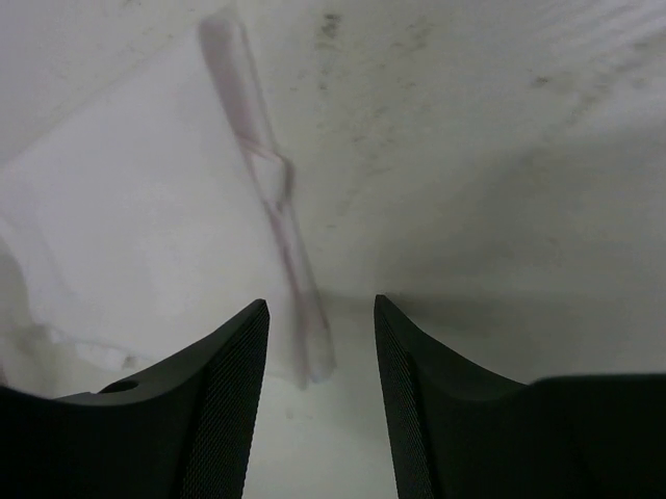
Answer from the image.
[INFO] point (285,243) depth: 17.1cm.
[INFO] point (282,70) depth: 14.6cm.
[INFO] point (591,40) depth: 9.3cm.
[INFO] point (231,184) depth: 18.0cm.
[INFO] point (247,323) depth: 11.7cm.
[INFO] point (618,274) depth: 10.3cm.
